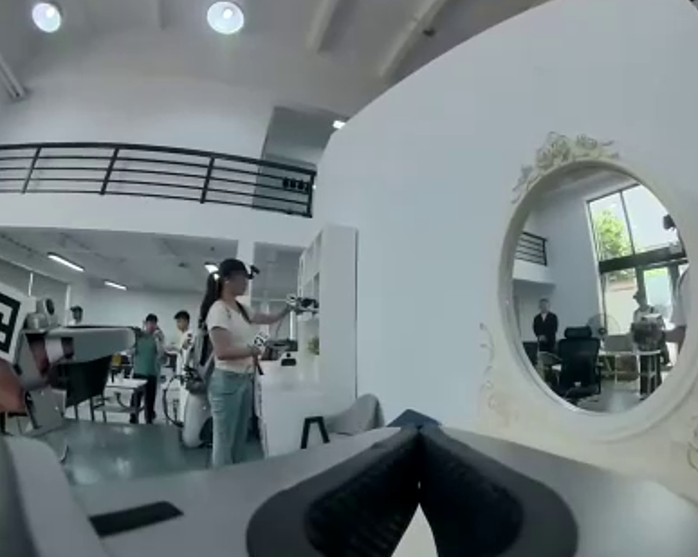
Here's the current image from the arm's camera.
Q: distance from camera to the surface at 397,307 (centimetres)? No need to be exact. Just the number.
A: 123
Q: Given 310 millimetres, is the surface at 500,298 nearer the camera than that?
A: no
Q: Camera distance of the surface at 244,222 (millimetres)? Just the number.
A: 3289
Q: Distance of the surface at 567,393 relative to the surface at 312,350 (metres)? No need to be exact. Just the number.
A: 1.99
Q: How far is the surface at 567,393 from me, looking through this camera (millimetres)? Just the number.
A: 479
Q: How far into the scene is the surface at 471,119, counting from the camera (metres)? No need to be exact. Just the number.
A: 0.78
